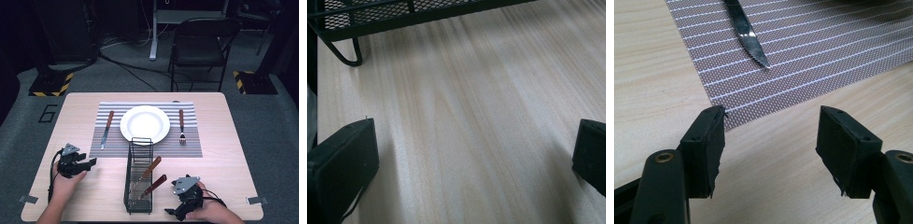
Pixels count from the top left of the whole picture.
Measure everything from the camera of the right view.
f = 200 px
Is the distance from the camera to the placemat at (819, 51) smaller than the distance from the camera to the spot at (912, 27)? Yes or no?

yes

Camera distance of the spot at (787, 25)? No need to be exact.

Roughly 19 cm from the viewpoint.

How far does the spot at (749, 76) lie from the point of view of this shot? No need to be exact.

Estimated at 15 cm.

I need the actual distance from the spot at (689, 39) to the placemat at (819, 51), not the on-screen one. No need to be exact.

My estimate is 11 cm.

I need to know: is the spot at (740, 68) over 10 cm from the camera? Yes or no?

yes

